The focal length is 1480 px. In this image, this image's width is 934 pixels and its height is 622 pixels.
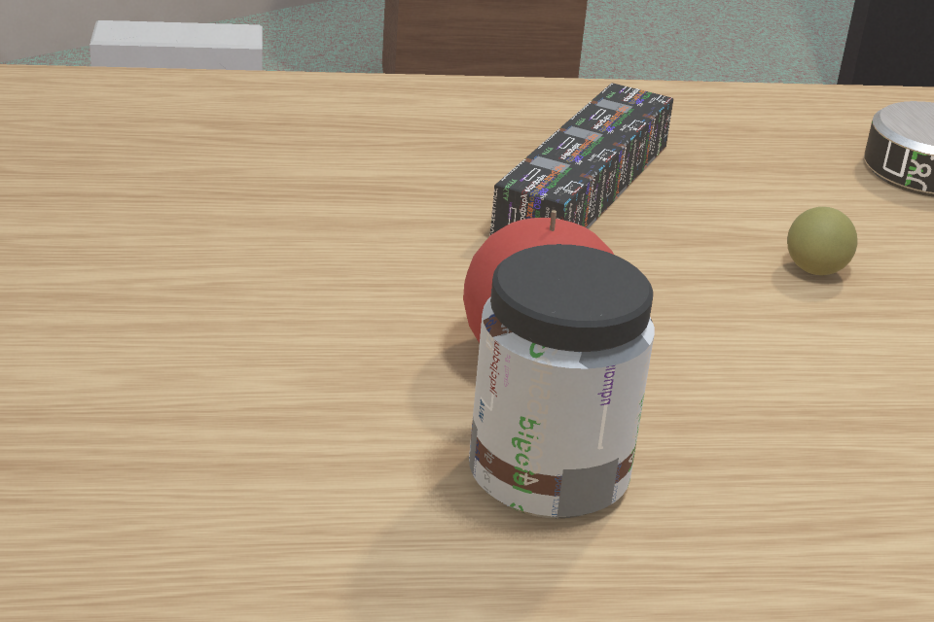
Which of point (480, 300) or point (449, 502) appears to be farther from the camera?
point (480, 300)

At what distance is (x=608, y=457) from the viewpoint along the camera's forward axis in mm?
637

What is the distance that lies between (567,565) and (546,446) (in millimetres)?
51

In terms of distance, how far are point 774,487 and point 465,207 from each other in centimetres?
30.0

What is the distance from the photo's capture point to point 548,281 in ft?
2.049

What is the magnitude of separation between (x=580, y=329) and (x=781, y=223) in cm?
35.7

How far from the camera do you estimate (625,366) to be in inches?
24.16

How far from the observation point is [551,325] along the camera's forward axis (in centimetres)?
60.0

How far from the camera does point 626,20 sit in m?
3.474

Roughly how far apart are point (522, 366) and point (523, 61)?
7.446 feet

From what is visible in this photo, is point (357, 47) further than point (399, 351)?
Yes

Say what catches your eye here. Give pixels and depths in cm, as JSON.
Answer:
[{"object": "box", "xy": [587, 159], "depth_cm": 88.9}]

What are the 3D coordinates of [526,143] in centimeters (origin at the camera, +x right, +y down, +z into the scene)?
(4.0, -11.3, 99.1)

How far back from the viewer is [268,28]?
3.263m

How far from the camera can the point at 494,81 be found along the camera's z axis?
3.543ft

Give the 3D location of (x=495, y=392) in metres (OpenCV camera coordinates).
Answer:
(0.012, 0.035, 0.629)

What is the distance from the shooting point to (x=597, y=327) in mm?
600
